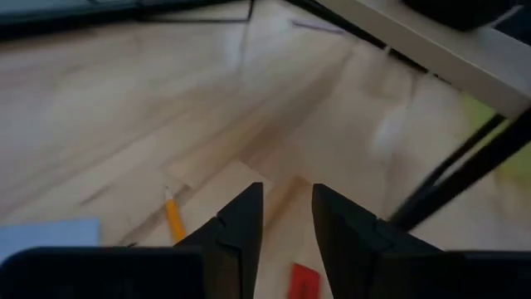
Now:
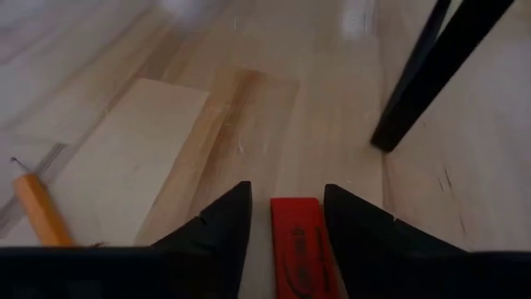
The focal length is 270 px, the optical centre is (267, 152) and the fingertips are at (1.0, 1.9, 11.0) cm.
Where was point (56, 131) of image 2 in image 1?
[185, 177]
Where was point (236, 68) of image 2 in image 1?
[293, 174]
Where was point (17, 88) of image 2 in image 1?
[172, 142]
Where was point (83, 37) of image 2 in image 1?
[211, 119]
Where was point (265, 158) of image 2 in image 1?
[295, 239]
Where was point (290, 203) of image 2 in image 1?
[304, 272]
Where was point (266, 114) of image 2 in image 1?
[302, 212]
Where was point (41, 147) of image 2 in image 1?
[178, 184]
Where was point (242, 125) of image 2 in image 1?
[285, 216]
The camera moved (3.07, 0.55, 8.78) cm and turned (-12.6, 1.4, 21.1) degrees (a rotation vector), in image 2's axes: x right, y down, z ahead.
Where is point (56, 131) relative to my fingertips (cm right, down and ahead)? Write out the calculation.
In image 1: (185, 177)
Lens distortion: small
With the camera's turn undone = (185, 177) rotated by (12.6, -1.4, -21.1) degrees = (182, 148)
Shift in x = 182 - 56 = 126 px
Pixels from centre = 182 - 267 = -85 px
Depth = (focal length * move right - pixels from centre * move ahead) / shift = (270 * 3.07 - (-85) * 8.78) / 126 = (828.9 - (-746.3)) / 126 = 1575.2 / 126 = 12.5 cm
Right of the camera = (x - centre x) * depth / focal length = (56 - 267) * 12.5 / 270 = -9.8 cm
Down from the camera = (y - centre y) * depth / focal length = (131 - 152) * 12.5 / 270 = -1.0 cm
Offset = (right, down, depth) - fingertips = (-9.8, -1.0, 12.5) - (1.0, 1.9, 11.0) = (-10.8, -2.9, 1.5) cm
Between the fingers? no
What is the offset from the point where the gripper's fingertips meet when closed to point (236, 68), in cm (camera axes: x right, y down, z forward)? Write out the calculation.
In image 1: (293, 174)
Lens distortion: small
With the camera's turn undone = (293, 174) rotated by (12.6, -1.4, -21.1) degrees = (282, 106)
Shift in x = 282 - 236 = 46 px
Pixels from centre = 282 - 267 = 15 px
Depth = (focal length * move right - pixels from centre * move ahead) / shift = (270 * 3.07 - 15 * 8.78) / 46 = (828.9 - 131.7) / 46 = 697.2 / 46 = 15.2 cm
Right of the camera = (x - centre x) * depth / focal length = (236 - 267) * 15.2 / 270 = -1.7 cm
Down from the camera = (y - centre y) * depth / focal length = (68 - 152) * 15.2 / 270 = -4.7 cm
Offset = (right, down, depth) - fingertips = (-1.7, -4.7, 15.2) - (1.0, 1.9, 11.0) = (-2.7, -6.6, 4.2) cm
Between the fingers? no
